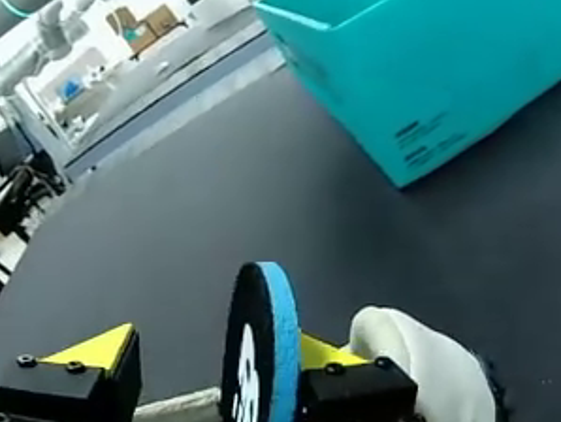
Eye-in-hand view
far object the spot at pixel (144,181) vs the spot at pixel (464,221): the spot at pixel (144,181)
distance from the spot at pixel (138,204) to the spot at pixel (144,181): 72 mm
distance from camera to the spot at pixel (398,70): 251 mm
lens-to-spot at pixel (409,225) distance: 279 mm
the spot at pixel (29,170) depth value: 1972 mm
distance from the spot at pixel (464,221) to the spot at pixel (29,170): 2351 mm
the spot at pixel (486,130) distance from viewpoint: 293 mm
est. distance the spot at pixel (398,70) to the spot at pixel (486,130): 105 mm
